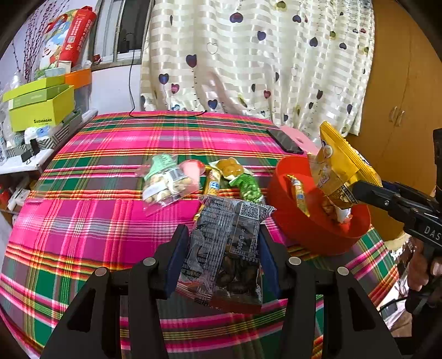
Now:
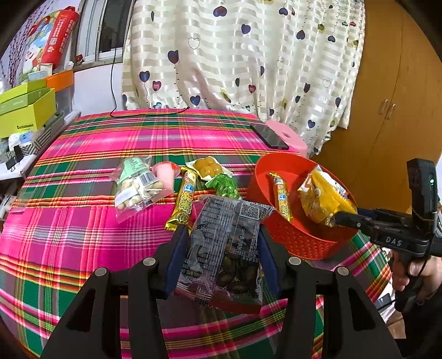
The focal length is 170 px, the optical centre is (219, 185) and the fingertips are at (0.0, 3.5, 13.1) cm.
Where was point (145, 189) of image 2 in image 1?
[174, 184]
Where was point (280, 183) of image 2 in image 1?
[297, 184]
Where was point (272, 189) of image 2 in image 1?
[290, 189]
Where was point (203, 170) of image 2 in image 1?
[226, 170]
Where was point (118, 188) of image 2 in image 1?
[147, 183]
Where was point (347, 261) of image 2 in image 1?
[358, 259]
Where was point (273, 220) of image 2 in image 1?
[293, 217]
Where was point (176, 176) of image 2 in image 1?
[201, 174]
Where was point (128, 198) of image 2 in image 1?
[157, 192]
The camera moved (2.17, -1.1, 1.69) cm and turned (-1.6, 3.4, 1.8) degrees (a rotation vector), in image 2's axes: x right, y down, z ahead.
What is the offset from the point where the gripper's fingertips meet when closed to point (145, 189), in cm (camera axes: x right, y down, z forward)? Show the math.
In image 1: (174, 184)
Lens distortion: too large to triangulate
Depth by eye ≈ 21.0 cm
Right of the camera ≈ -9.8 cm
Down from the camera ≈ 0.5 cm
From the fingertips = (right, down, depth) - fingertips = (-9.8, 0.5, 21.0) - (0.0, 3.5, 13.1) = (-9.8, -3.0, 7.9) cm
Between the fingers? no
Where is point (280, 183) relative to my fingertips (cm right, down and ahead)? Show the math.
In image 1: (297, 184)
Lens distortion: small
With the camera's turn undone = (297, 184) rotated by (1.6, -3.4, -1.8) degrees = (285, 177)
Shift in y = 177 - 183 = -6 px, too small to triangulate
Depth by eye ≈ 28.5 cm
Right of the camera ≈ 10.6 cm
Down from the camera ≈ -0.4 cm
From the fingertips = (right, down, depth) - fingertips = (10.6, -0.4, 28.5) - (0.0, 3.5, 13.1) = (10.6, -3.9, 15.4) cm
Between the fingers? no
